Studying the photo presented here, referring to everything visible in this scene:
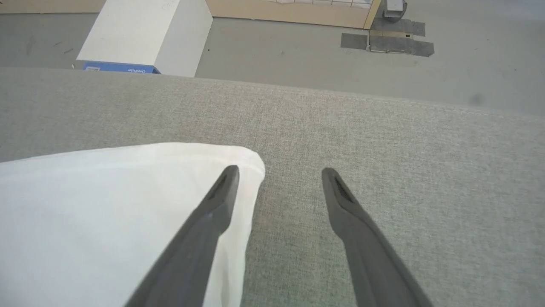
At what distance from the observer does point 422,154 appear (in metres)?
0.14

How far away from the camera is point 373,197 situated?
0.13m

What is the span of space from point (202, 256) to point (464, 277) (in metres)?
0.14

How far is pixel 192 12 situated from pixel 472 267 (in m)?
0.71

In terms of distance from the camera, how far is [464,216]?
0.411 ft

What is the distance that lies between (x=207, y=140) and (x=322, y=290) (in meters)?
0.12

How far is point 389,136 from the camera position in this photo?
0.15m

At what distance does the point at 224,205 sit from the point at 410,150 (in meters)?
0.13

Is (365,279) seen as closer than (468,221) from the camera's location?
Yes

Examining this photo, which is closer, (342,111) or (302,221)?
(302,221)

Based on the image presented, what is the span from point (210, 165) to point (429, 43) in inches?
27.71

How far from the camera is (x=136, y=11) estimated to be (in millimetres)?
505

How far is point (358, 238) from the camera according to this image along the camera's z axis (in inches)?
2.79

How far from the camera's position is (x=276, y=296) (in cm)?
11.7

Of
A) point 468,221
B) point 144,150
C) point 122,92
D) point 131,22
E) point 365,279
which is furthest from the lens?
point 131,22

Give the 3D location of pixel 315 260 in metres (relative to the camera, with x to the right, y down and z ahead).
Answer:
(0.025, 0.062, 0.121)

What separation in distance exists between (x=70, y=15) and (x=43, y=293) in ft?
3.48

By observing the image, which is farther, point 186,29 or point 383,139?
point 186,29

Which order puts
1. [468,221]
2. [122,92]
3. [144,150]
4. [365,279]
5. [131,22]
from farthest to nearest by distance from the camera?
[131,22] > [122,92] > [144,150] > [468,221] > [365,279]

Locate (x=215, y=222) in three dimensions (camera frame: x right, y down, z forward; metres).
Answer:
(-0.021, 0.026, 0.078)

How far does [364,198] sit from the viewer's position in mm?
132

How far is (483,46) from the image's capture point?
546 mm

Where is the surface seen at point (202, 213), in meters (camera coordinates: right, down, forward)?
(-0.025, 0.022, 0.075)
